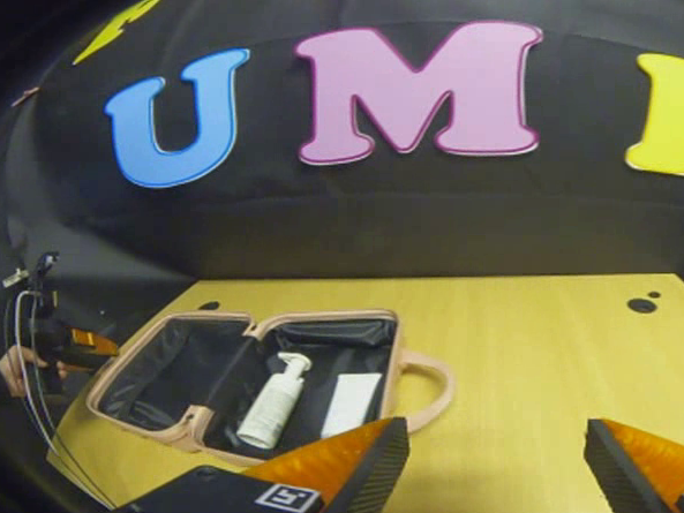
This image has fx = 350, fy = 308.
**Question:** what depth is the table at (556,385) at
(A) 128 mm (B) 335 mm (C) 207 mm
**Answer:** (B) 335 mm

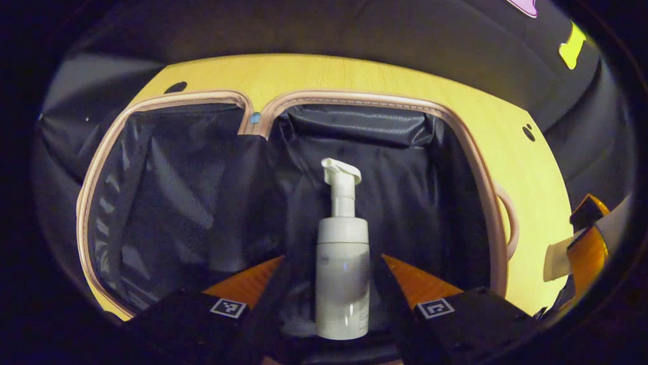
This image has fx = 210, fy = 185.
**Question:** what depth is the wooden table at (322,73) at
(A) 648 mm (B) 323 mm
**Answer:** (B) 323 mm

